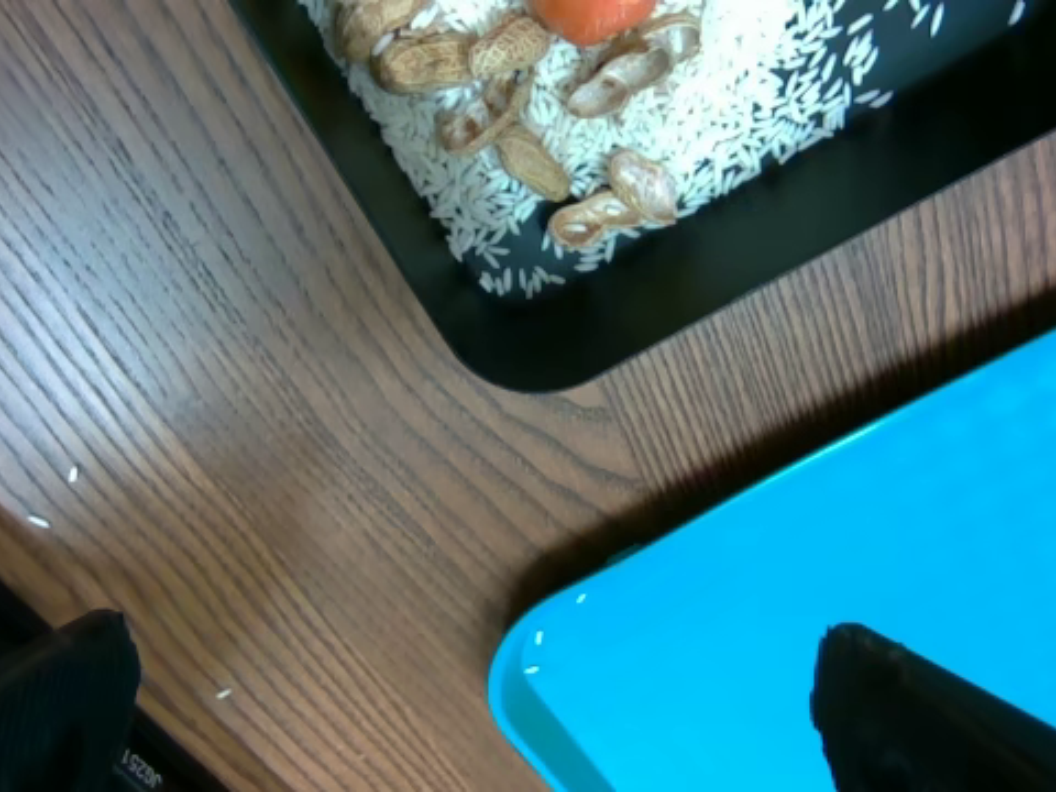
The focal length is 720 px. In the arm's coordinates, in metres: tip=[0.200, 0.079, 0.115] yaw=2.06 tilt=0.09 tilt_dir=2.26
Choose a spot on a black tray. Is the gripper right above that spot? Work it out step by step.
Black tray: at (995, 84)
Where the gripper would land: (438, 335)
Error right in the image: about 0.135 m
Error up in the image: about 0.069 m
Image right, in the arm's axes = (cos(yaw), sin(yaw)) = (cos(2.06), sin(2.06)) = (-0.470, 0.883)
Image up, in the arm's axes = (-sin(yaw), cos(yaw)) = (-0.883, -0.470)
Move = error right * image right + error up * image up = 0.135 * (-0.470, 0.883) + 0.069 * (-0.883, -0.470) = (-0.124, 0.087) m
Target = tip + move = (0.200, 0.079) + (-0.124, 0.087) = (0.076, 0.166) m
Length of the move = sqrt((-0.124)^2 + 0.087^2) = 0.151 m
Lined up (within 0.02 m)? 0.151 >= 0.02, so no
